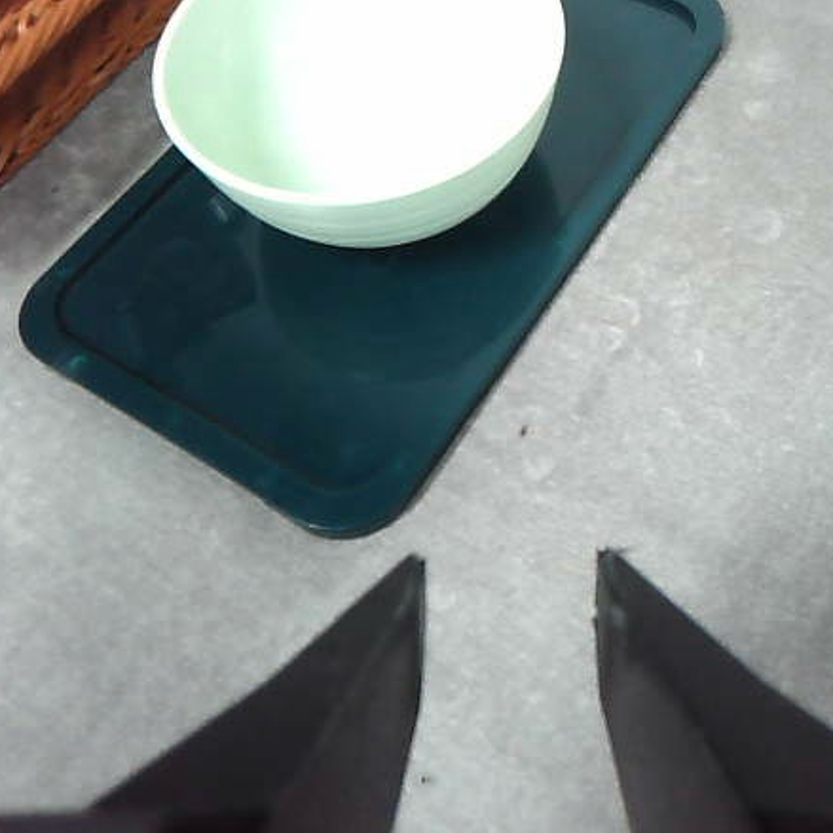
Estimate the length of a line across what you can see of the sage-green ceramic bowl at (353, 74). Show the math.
Physical size ≈ 12.7 cm
Opposite edges: (152, 84), (553, 84)
Size in pixels = 553 - 152 = 401 px
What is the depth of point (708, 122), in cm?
33.4
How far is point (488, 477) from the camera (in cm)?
27.3
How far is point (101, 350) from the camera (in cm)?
29.9
